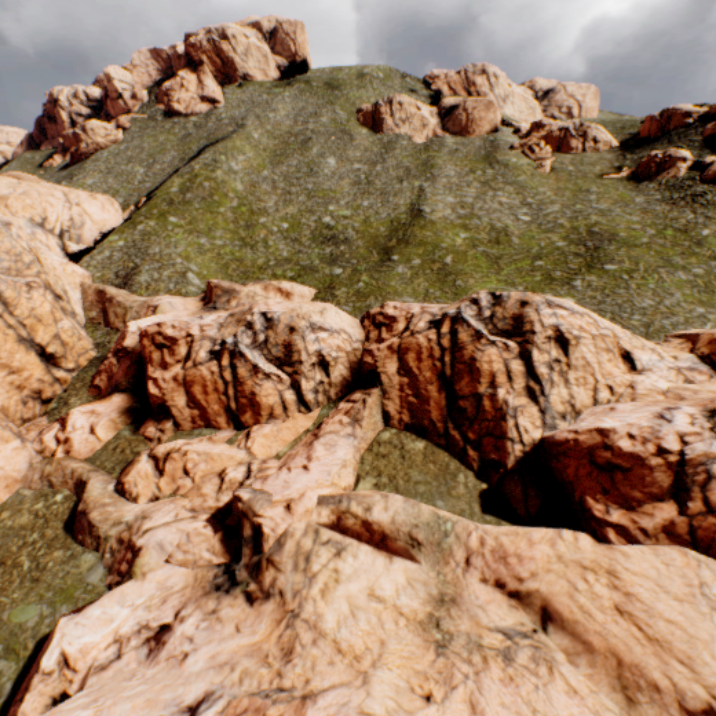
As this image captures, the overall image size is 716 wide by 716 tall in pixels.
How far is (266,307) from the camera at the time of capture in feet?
112

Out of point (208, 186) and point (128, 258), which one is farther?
point (208, 186)

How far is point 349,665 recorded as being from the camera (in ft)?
49.6

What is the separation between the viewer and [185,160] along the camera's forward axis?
7328 centimetres

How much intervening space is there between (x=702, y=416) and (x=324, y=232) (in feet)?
147

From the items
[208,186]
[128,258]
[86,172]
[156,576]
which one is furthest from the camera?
[86,172]

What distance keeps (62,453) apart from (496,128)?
3077 inches

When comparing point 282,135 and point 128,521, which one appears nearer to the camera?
point 128,521

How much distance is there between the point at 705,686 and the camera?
49.7 ft

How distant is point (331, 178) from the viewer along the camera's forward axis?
223 ft

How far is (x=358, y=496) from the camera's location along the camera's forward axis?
23.1 metres

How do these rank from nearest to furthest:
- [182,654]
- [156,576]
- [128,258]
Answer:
[182,654] < [156,576] < [128,258]

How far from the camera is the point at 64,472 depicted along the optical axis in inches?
1145

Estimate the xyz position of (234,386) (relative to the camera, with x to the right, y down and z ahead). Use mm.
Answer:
(-8966, 2022, 31329)

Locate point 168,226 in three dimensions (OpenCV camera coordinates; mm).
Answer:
(-24120, -16714, 54564)

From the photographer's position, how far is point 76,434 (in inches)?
1241

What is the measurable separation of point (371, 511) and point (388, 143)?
68.8 metres

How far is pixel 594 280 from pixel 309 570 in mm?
36477

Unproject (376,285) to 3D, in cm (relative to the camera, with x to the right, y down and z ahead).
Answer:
(180, -751, 4584)

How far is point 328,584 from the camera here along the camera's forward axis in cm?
1924

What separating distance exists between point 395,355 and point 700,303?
2573cm

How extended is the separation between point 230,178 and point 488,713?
221 ft

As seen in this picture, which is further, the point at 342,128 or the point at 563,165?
the point at 342,128
